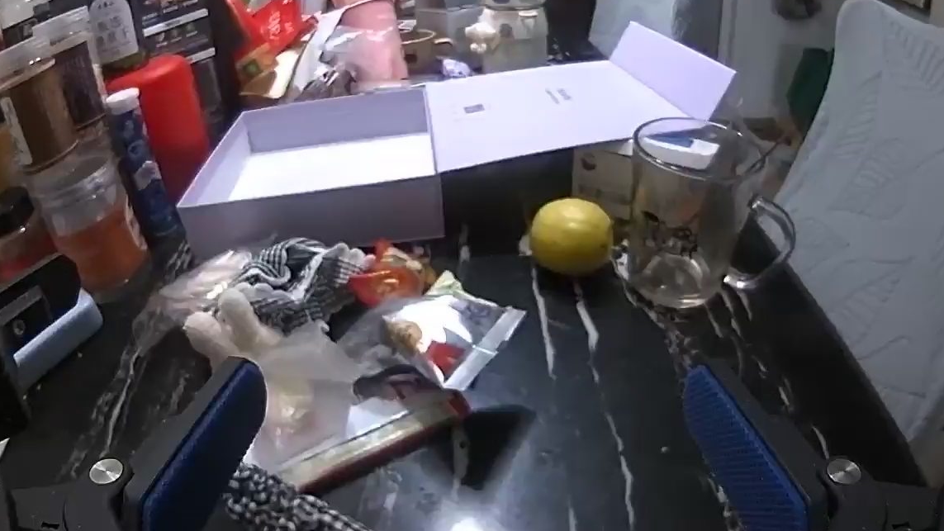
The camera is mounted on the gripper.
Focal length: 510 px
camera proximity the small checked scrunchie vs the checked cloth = small checked scrunchie
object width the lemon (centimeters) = 6.1
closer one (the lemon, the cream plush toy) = cream plush toy
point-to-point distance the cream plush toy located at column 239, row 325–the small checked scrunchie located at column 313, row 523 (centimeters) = 12.6
